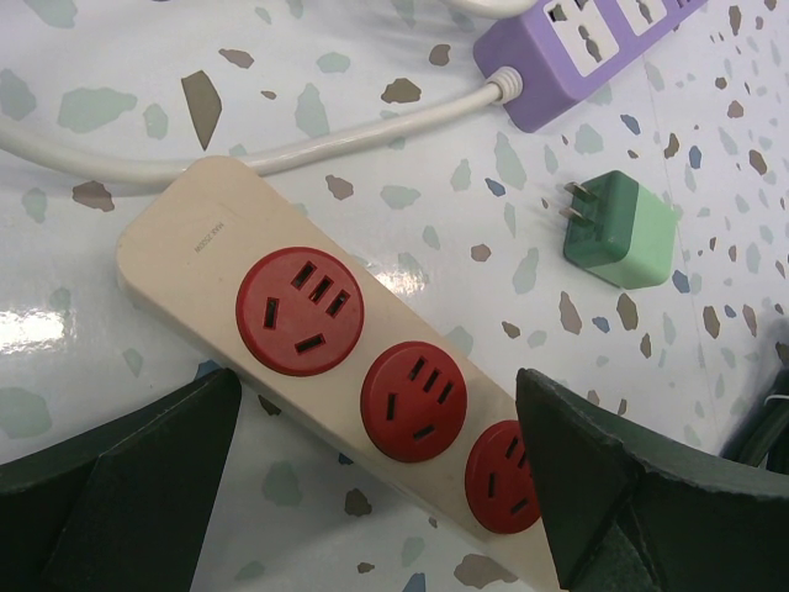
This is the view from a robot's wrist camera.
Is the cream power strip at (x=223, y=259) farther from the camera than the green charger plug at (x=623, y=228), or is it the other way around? the green charger plug
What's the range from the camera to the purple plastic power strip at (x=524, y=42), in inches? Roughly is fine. about 8 inches
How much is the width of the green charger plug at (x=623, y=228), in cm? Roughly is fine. about 5 centimeters
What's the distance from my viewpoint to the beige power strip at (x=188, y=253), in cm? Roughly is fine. about 12 centimeters
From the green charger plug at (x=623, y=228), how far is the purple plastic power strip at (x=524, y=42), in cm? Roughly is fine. about 9 centimeters
